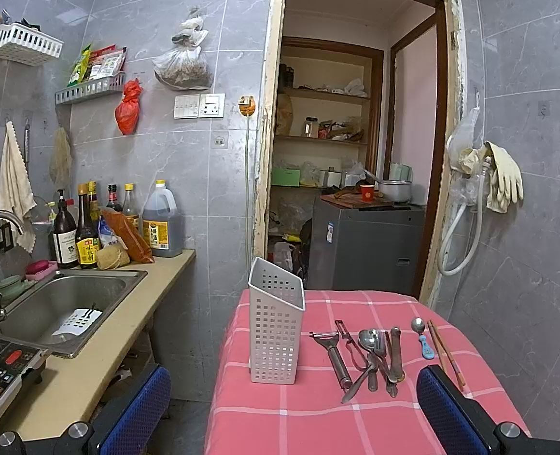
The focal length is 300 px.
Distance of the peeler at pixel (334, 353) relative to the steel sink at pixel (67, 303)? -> around 31.4 inches
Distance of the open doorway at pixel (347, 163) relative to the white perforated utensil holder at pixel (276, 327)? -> around 79.2 inches
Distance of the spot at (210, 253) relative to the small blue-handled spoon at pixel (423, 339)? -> around 29.6 inches
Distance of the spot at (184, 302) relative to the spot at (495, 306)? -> around 45.2 inches
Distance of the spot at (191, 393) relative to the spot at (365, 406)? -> around 42.9 inches
